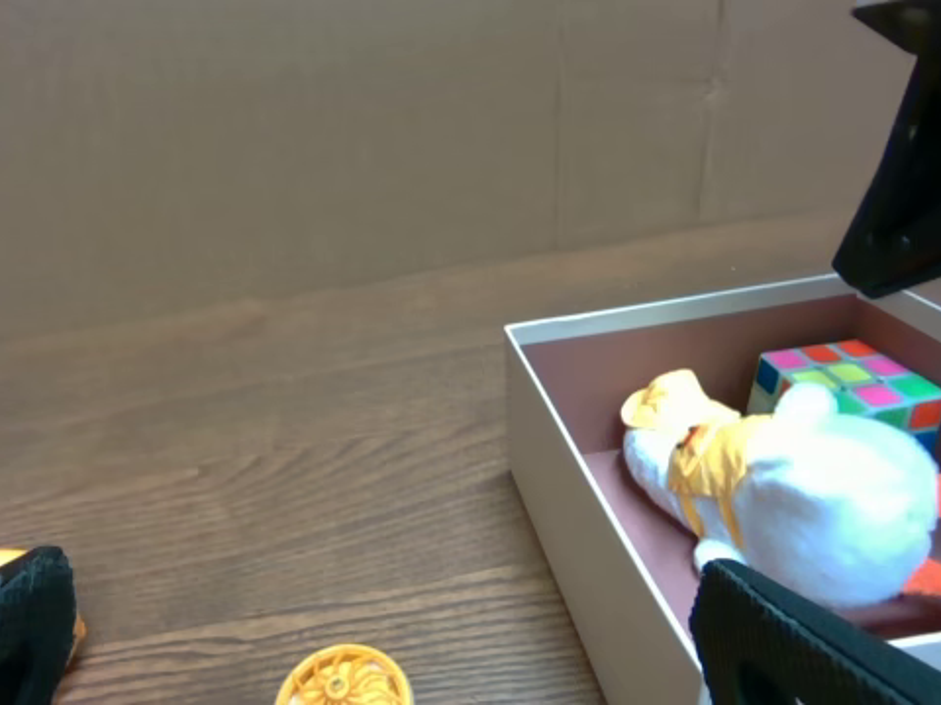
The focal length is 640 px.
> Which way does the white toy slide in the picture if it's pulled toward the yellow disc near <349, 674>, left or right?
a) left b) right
a
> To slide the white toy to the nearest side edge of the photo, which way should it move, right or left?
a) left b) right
b
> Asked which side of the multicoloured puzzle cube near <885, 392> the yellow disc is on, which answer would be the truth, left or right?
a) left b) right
a
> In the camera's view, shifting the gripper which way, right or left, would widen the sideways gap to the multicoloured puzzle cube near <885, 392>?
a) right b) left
b
